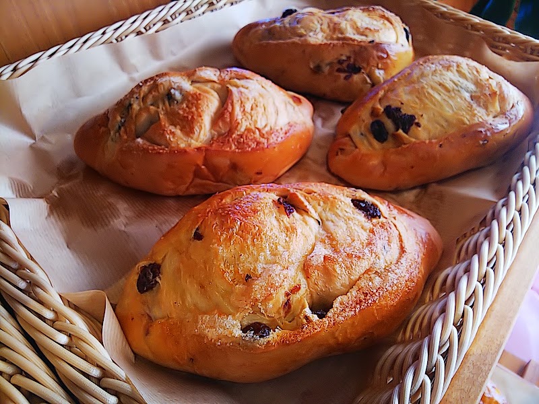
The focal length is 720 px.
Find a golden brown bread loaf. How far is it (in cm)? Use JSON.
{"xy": [275, 280], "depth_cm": 31.9}
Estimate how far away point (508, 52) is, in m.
0.465
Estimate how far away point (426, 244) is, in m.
0.355
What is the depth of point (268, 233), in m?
0.328
